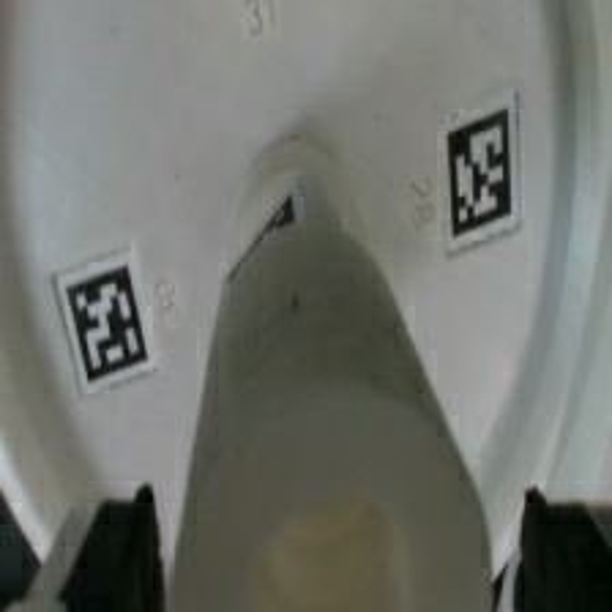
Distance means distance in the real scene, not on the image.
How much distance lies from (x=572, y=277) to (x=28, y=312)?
17.6cm

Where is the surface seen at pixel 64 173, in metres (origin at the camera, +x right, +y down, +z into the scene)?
(-0.074, -0.021, 0.130)

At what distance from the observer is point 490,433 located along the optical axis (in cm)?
16.2

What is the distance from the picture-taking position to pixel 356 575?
7.3 centimetres

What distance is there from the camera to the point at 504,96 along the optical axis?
0.450 feet

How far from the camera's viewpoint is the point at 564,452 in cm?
15.2

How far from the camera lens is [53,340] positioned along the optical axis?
0.458 feet

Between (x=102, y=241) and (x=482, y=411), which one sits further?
(x=482, y=411)

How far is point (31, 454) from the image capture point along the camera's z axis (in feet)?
0.46

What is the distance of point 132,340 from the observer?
14.2cm

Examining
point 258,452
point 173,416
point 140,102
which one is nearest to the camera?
point 258,452

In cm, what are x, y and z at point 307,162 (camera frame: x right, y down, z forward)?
(-0.1, -2.3, 12.8)

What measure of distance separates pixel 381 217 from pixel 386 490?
0.10 metres

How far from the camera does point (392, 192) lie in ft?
0.46

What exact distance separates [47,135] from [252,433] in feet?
0.36

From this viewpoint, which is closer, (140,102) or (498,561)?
(140,102)

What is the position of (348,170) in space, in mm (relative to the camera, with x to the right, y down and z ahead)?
(12, -23, 138)

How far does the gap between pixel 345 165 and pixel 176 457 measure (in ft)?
0.27

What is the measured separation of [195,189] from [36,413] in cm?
6.7

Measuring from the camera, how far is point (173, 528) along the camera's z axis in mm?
158

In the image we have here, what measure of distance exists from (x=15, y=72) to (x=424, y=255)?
128 millimetres

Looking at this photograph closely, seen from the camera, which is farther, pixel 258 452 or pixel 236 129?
pixel 236 129

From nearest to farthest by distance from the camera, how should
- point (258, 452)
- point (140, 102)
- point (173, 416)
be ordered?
point (258, 452), point (140, 102), point (173, 416)
